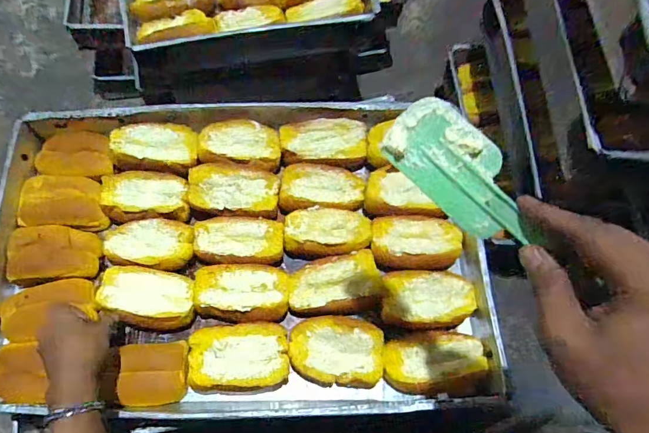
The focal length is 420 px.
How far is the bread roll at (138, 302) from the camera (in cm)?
52.2
